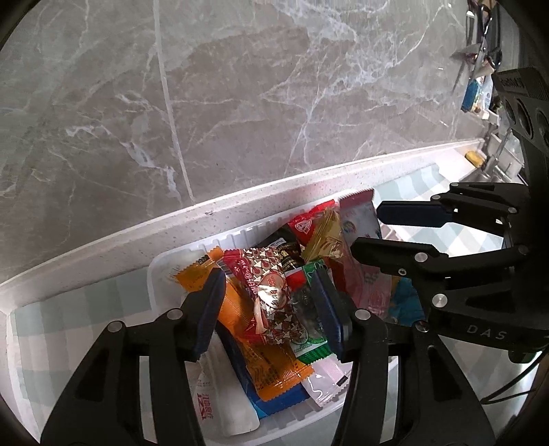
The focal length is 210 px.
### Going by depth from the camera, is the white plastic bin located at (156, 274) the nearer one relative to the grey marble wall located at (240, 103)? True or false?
False.

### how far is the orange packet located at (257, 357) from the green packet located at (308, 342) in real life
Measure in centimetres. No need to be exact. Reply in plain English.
About 4 centimeters apart.

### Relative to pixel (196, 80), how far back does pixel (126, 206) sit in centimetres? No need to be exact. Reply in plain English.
4 centimeters behind.

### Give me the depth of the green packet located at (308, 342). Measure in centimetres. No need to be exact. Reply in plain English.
That's 13 centimeters.

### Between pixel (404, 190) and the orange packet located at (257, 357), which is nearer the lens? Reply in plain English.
The orange packet located at (257, 357) is nearer.

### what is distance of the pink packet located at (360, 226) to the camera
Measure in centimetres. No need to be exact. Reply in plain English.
Somewhere near 14 centimeters.

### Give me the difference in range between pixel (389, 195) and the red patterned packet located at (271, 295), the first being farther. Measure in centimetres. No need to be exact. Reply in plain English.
Around 17 centimeters deeper.

